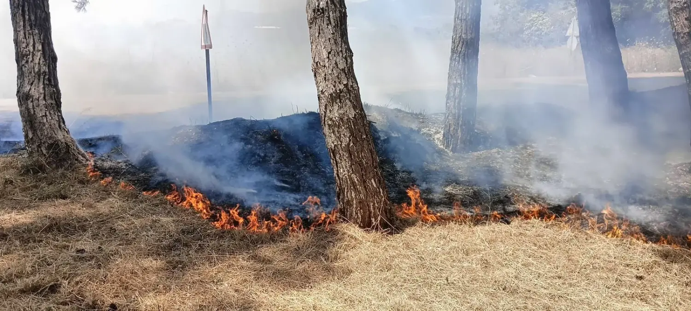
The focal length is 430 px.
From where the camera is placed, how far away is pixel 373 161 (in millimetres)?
4945

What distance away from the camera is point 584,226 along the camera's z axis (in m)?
5.10

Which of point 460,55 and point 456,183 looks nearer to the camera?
point 456,183

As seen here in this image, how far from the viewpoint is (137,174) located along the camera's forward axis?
6789 mm

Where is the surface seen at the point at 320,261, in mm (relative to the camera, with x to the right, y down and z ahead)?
(-249, 1065, 4320)

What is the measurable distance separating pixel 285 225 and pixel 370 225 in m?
1.02

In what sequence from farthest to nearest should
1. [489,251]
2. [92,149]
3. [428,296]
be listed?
1. [92,149]
2. [489,251]
3. [428,296]

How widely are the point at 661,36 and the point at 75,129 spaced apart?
2678 cm

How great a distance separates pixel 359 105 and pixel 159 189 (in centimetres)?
339

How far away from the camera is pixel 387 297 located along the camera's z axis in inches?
140

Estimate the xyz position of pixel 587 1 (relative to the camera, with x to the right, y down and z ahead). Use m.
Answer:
(5.21, -3.32, 9.21)

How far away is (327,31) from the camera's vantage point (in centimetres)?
476

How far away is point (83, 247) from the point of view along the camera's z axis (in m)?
4.44

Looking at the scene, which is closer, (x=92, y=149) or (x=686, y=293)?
(x=686, y=293)

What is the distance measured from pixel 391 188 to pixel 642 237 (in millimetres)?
3270

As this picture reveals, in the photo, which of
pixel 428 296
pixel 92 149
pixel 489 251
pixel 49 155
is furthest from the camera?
pixel 92 149

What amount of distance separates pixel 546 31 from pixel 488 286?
84.6 feet

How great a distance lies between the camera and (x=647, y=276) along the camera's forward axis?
3896 millimetres

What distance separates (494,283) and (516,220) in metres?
1.67

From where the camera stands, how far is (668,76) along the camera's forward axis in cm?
1783

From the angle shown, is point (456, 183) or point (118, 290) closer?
point (118, 290)

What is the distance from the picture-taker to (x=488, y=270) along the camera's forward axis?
3.97 m

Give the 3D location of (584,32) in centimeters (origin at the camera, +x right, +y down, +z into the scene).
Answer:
(531, -273, 948)
